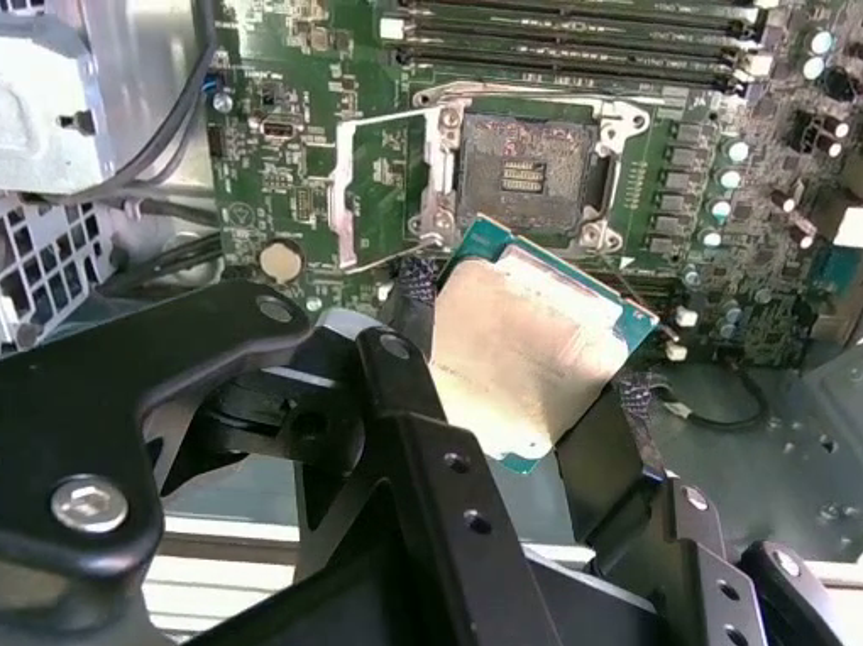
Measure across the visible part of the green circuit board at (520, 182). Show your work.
Real span ≈ 28.6 cm
Edge pixels: (215, 182), (838, 182)
Span in the image = 838 - 215 = 623 px
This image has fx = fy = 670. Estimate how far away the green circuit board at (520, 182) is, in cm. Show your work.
Depth = focal length · real span / span in the image = 670 · 28.6 / 623 = 30.8 cm
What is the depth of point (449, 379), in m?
0.15
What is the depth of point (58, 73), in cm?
21.1
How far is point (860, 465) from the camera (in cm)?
26.3
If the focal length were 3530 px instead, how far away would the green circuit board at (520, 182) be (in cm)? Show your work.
Depth = focal length · real span / span in the image = 3530 · 28.6 / 623 = 162.1 cm
